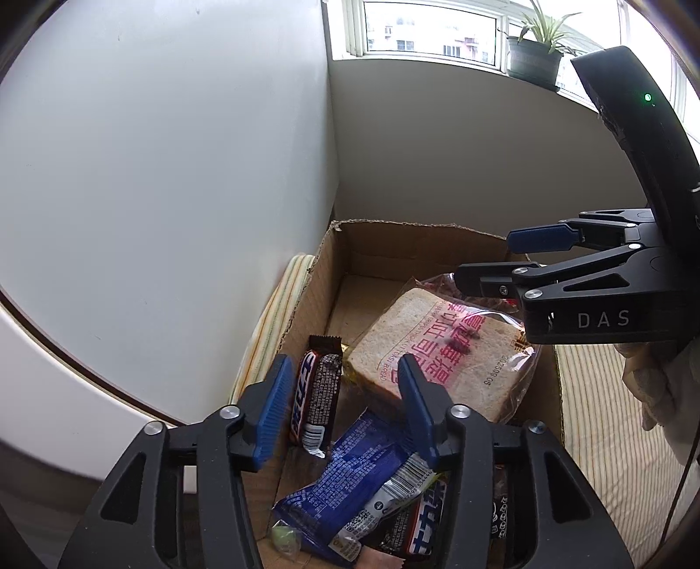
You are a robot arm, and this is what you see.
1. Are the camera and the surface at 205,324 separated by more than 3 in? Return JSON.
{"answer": true}
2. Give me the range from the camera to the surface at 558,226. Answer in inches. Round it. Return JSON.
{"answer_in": 5}
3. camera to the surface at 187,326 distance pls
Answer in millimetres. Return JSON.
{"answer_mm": 137}
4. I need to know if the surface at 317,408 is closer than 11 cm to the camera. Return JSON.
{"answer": false}
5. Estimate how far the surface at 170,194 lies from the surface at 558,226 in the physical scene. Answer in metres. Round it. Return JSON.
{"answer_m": 0.23}
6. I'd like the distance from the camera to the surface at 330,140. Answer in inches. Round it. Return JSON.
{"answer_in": 20}
